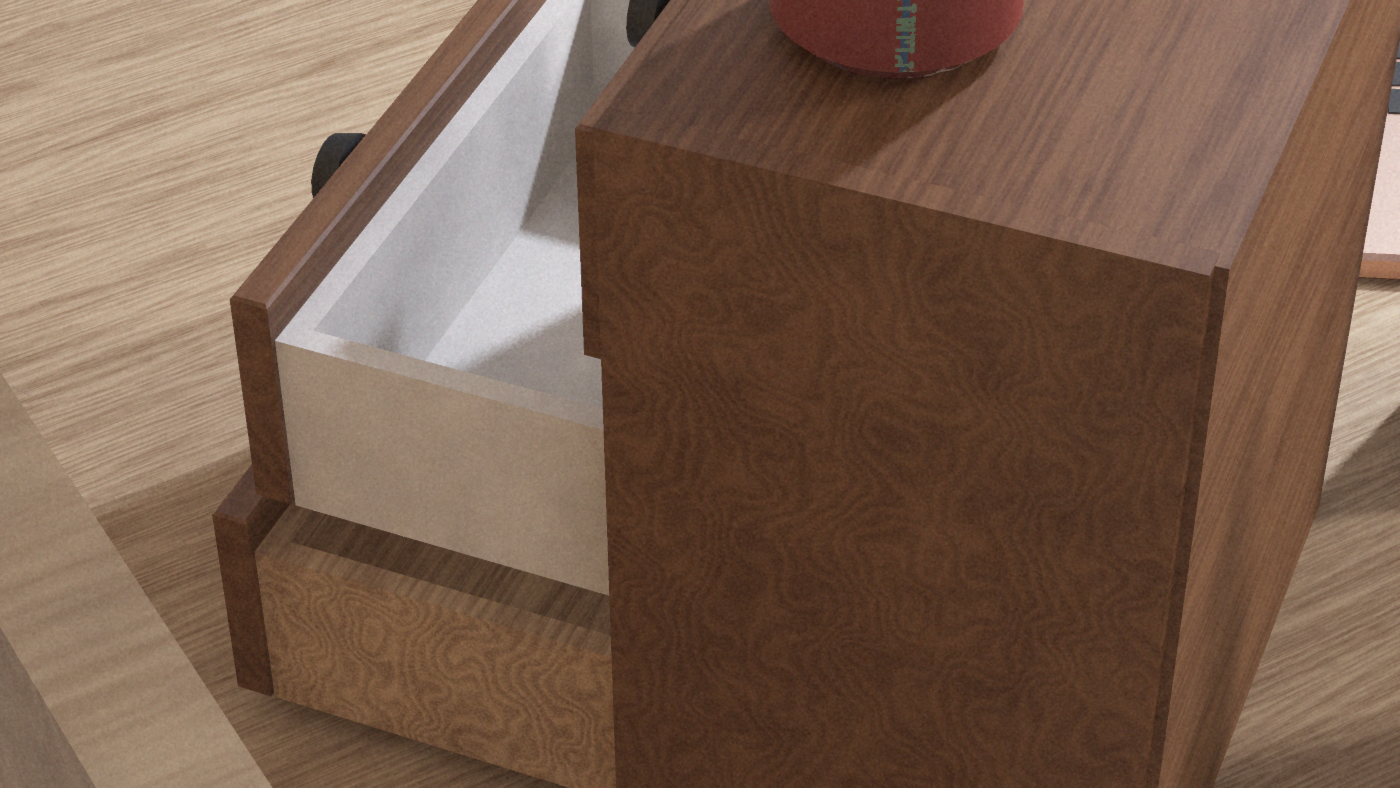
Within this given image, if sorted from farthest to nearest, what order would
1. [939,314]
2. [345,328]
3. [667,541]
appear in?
[345,328]
[667,541]
[939,314]

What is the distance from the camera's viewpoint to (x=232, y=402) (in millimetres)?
1100

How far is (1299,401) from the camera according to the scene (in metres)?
0.918

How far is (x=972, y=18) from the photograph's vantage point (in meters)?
0.757

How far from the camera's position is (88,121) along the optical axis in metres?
1.230

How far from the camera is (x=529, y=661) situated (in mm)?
918

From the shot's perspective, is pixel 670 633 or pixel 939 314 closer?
pixel 939 314

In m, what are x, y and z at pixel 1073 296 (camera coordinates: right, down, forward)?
(0.089, -0.023, 0.729)

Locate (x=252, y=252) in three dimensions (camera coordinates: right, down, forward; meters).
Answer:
(-0.170, -0.054, 1.165)

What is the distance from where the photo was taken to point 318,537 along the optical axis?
3.146ft

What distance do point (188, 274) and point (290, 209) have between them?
5.3 centimetres

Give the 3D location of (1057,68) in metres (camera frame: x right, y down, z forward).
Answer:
(0.090, -0.082, 0.773)

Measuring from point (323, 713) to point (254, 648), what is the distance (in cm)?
3.7

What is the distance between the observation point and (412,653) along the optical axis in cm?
93.7

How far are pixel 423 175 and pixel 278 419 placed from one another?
0.304 feet

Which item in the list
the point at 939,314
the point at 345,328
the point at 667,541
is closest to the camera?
the point at 939,314

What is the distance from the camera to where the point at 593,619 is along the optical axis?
0.999 metres

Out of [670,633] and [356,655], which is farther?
[356,655]

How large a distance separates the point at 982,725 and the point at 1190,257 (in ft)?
0.573

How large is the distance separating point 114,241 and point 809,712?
0.429m

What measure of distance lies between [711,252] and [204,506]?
0.349 metres

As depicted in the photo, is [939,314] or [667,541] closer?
[939,314]

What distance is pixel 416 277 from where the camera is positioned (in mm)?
937
